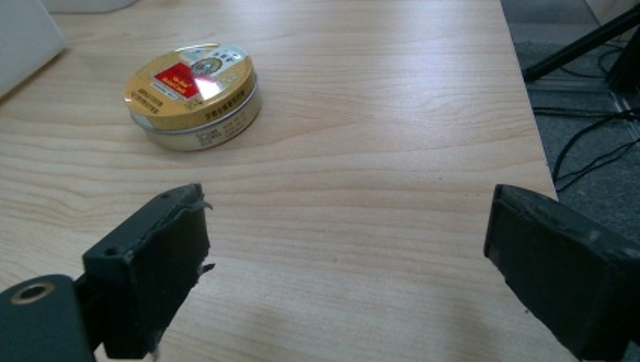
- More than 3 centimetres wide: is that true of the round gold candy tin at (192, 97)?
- Yes
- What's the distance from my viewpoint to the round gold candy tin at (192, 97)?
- Approximately 162 millimetres
